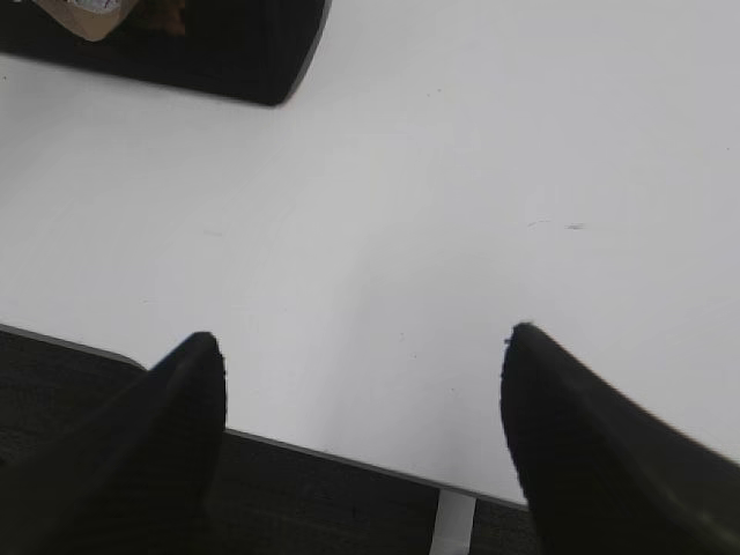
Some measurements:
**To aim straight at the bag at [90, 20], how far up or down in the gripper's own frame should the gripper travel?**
5.9cm up

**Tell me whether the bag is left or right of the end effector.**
Left

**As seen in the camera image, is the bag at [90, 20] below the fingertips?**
No

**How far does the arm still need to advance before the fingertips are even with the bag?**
~30.7cm

